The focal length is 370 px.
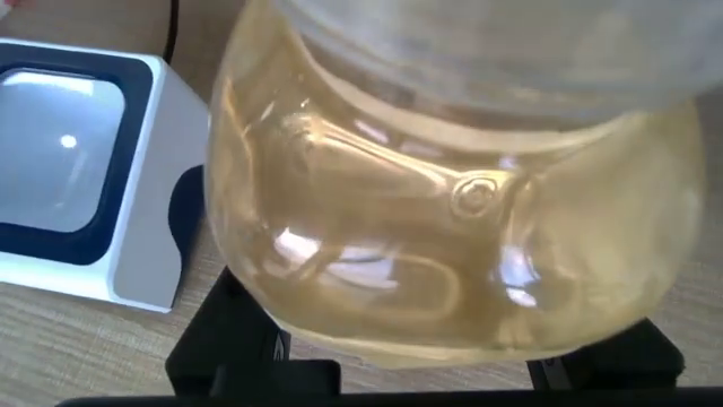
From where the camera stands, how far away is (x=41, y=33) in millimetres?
246

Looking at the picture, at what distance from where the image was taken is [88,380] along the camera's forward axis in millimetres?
170

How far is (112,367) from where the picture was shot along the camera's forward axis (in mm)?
173

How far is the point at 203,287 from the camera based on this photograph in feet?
0.61

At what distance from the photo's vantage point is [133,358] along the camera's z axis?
174 mm

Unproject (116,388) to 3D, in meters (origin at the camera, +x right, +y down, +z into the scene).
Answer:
(-0.114, 0.087, 0.170)

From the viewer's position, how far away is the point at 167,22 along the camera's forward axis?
0.25 meters

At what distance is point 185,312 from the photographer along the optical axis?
0.598 feet

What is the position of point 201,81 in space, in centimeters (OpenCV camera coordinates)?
(-10.1, -7.6, 23.2)

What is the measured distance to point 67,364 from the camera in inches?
6.80

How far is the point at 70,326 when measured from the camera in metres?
0.18

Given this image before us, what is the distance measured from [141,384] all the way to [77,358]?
3.4 centimetres

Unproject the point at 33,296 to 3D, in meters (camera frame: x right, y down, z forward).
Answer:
(-0.165, 0.047, 0.183)
